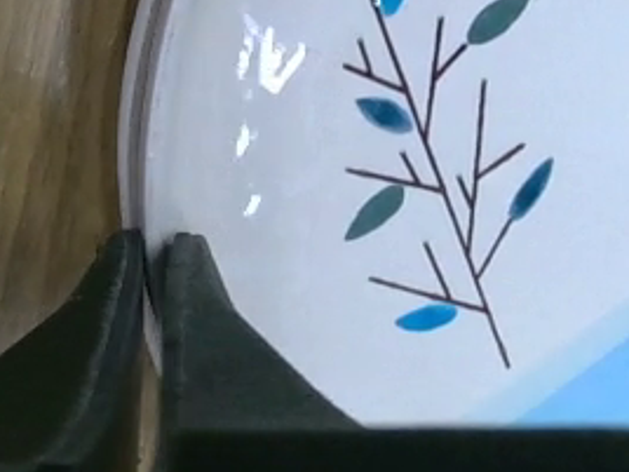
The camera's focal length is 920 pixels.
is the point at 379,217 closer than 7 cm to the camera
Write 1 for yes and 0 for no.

0

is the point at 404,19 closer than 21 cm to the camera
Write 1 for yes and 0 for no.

1

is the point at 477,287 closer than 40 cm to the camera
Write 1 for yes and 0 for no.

1

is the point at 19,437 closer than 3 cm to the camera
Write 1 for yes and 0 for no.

0

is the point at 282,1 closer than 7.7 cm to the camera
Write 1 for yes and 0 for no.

0

